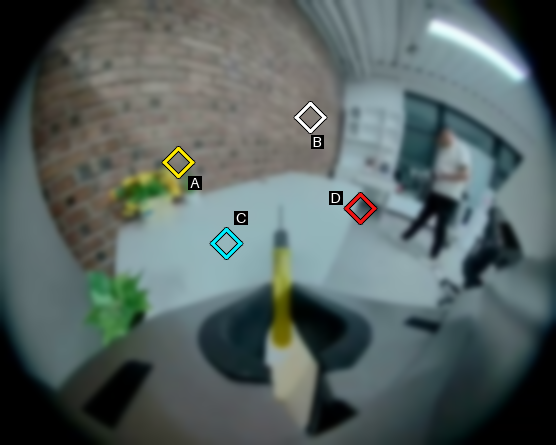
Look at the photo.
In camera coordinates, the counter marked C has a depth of 284 millimetres.
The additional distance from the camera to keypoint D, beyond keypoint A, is 1914 millimetres.
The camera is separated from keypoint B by 1076 millimetres.
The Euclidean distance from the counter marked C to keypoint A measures 418 millimetres.
